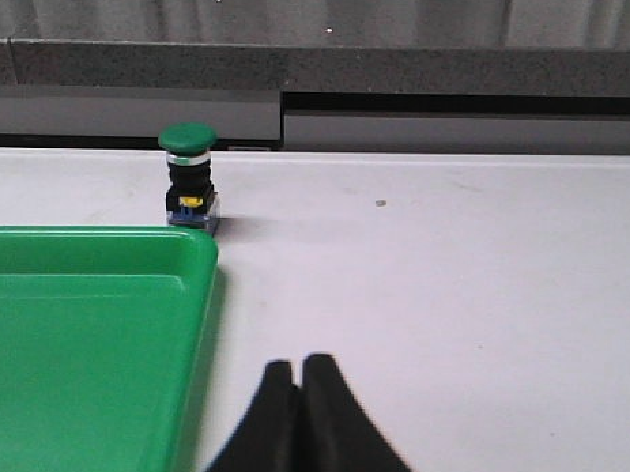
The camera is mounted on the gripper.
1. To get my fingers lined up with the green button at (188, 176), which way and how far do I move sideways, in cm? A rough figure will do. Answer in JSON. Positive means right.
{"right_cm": -8}
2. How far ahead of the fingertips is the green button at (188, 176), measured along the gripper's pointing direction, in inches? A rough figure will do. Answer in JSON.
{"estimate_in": 13}
